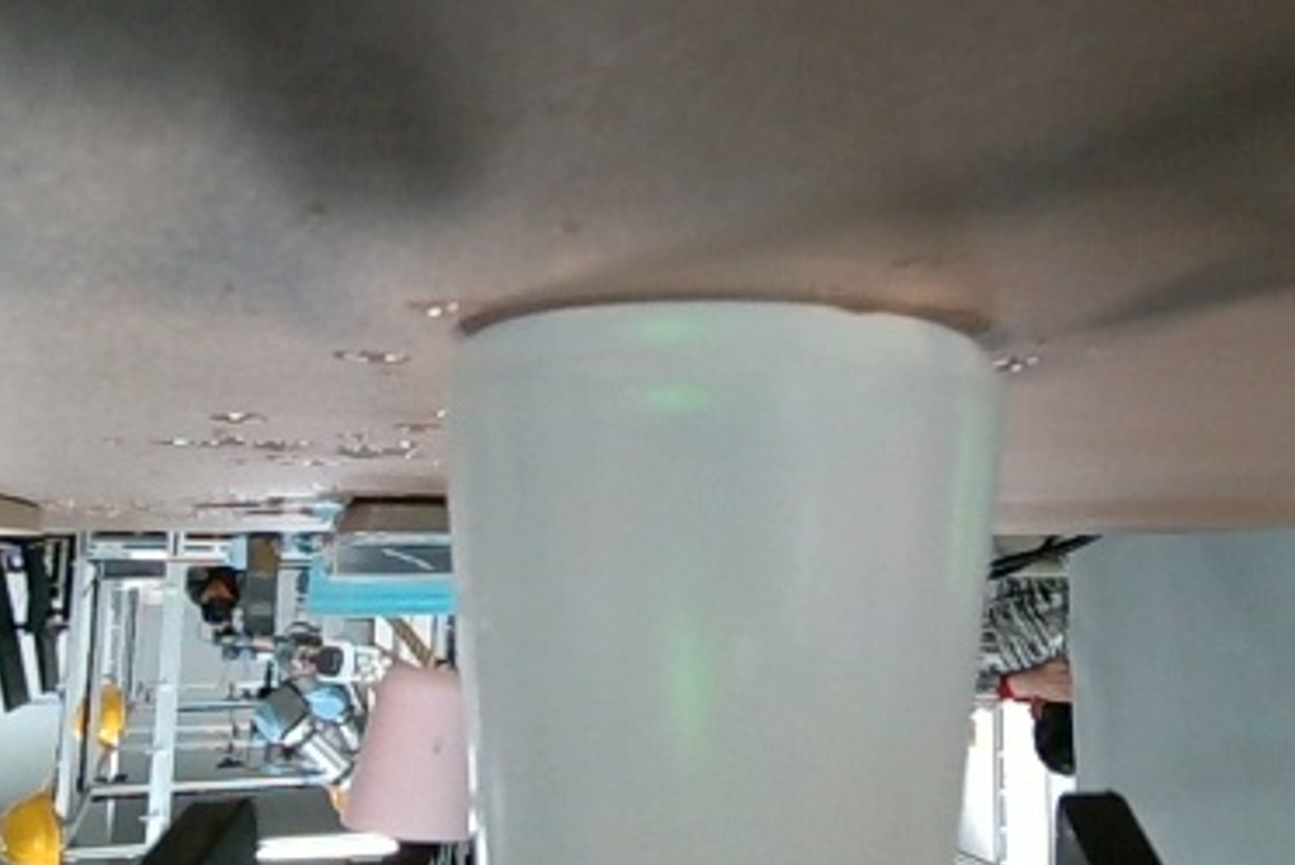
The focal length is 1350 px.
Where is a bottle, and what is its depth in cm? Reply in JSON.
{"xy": [720, 661], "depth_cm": 14.4}
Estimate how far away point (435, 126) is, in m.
0.092
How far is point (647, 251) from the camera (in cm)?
12.7
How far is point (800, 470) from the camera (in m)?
0.146
